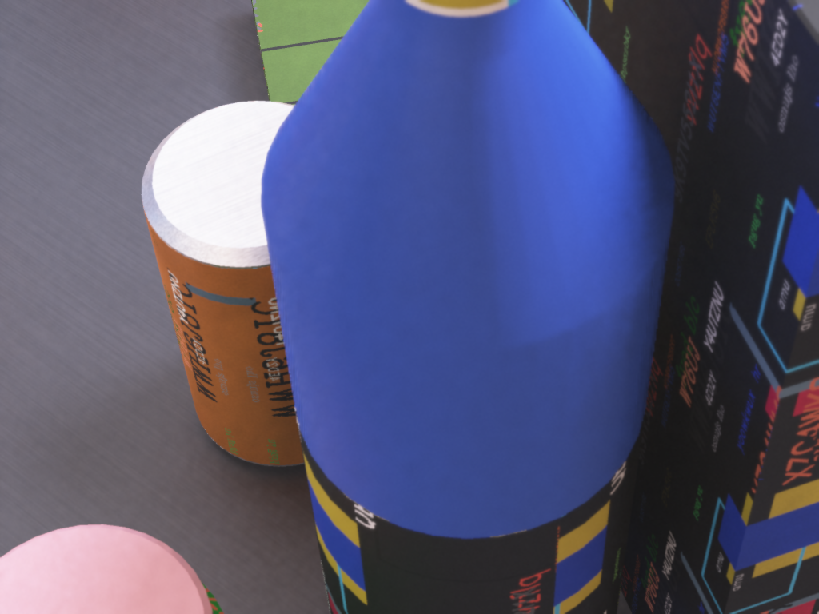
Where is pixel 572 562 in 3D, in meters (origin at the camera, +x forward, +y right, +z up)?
(0.422, 0.041, -0.064)

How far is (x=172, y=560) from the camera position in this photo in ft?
1.466

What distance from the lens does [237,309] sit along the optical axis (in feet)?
1.672

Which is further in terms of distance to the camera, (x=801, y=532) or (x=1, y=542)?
(x=1, y=542)

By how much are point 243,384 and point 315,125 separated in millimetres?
220

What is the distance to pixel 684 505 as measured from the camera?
18.06 inches

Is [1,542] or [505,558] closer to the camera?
[505,558]

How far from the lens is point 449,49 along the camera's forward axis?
305mm

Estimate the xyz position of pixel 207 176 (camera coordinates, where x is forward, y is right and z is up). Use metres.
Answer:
(0.508, -0.061, 0.039)

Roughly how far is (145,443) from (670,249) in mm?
254

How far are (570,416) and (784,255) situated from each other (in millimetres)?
57

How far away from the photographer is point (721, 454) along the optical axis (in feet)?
1.365

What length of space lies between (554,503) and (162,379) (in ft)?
0.834

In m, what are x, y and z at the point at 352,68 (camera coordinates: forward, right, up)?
(0.323, -0.011, 0.046)

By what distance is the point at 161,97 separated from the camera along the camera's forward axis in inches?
27.35

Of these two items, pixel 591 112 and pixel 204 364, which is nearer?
pixel 591 112

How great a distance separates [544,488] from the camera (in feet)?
1.256

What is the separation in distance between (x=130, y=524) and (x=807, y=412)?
0.910 feet

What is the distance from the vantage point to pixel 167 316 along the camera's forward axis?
2.064ft

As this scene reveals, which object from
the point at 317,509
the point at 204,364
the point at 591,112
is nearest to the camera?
the point at 591,112

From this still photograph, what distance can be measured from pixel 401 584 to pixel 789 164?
0.157 metres

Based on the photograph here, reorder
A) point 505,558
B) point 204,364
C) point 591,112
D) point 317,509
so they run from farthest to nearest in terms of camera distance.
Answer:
1. point 204,364
2. point 317,509
3. point 505,558
4. point 591,112

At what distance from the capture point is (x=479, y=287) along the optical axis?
12.86 inches
